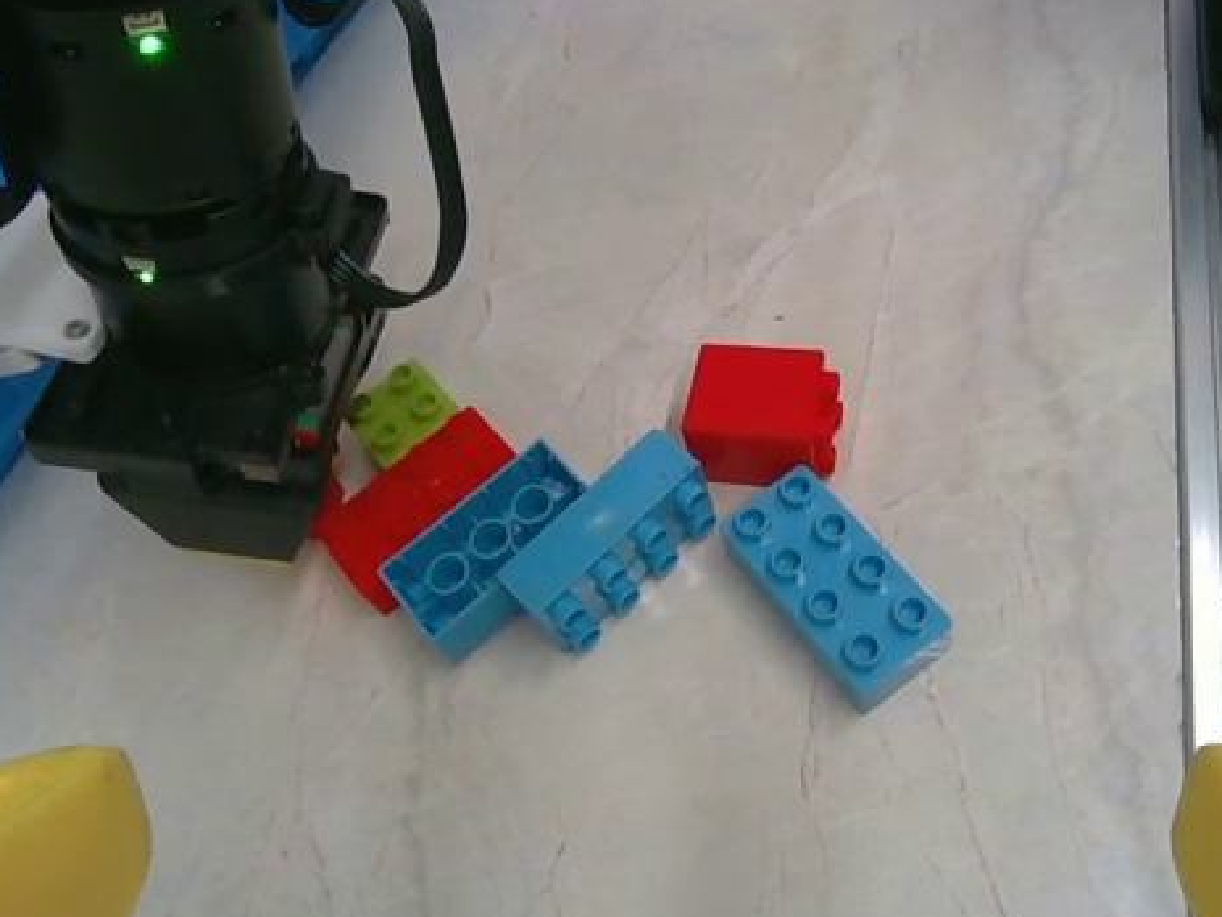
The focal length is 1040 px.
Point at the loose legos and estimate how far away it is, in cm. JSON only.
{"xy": [838, 588], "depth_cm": 27.9}
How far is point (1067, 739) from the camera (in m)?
0.266
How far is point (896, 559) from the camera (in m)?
0.302
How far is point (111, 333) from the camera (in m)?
0.257
